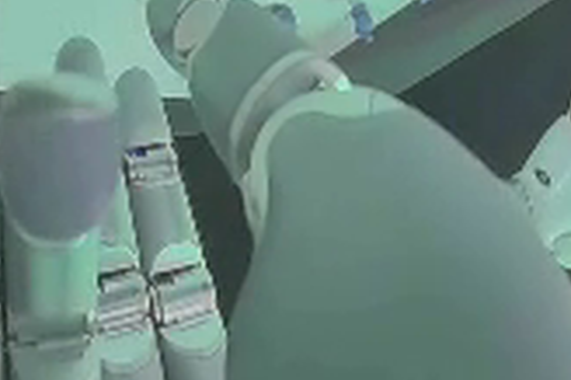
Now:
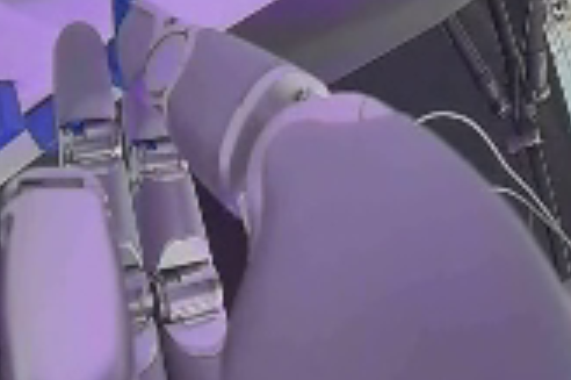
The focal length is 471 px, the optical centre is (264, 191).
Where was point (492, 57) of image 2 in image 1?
out of view
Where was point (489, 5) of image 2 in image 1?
out of view
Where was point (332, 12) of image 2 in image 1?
out of view
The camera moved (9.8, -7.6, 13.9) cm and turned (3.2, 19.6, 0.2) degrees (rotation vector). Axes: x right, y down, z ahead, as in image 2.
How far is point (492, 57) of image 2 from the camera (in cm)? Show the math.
Match in image 1: out of view, so can't triangulate
Depth ≈ 66.7 cm
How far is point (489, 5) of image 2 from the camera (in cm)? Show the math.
Match in image 1: out of view, so can't triangulate
Depth ≈ 69.1 cm
